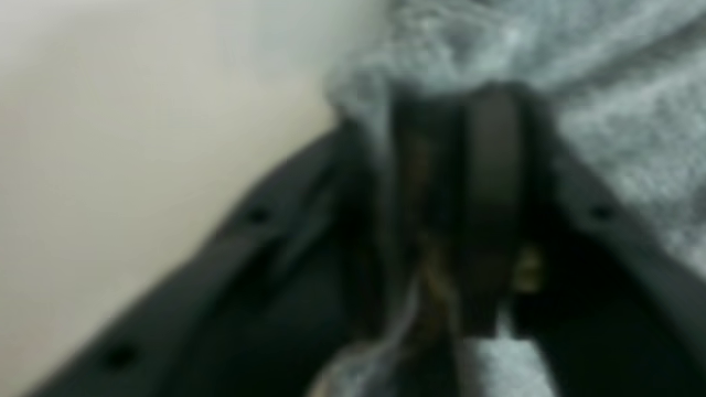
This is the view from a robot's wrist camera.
Q1. What's the as-the-crow-flies distance from the surface at (437, 371) to the surface at (53, 206)? Reply in plain English.
A1. The segment joining the surface at (437, 371) and the surface at (53, 206) has a length of 0.079 m.

Q2. I need the actual distance from the surface at (82, 32) to the surface at (50, 244), not the on-screen one. Reply in plain English.
A2. The direct distance between the surface at (82, 32) and the surface at (50, 244) works out to 0.039 m.

Q3. Please give distance of the surface at (126, 13) from the surface at (684, 60). Reply in plain English.
A3. The distance of the surface at (126, 13) from the surface at (684, 60) is about 0.115 m.

Q4. Does the gap between the lens and the surface at (53, 206) exceed 0.074 m?
A4. yes

Q5. What depth does the camera see the surface at (127, 250) at? Reply in plain English.
A5. The camera depth at the surface at (127, 250) is 0.120 m.

Q6. The surface at (50, 244) closer than 0.07 m to the lens?
A6. no

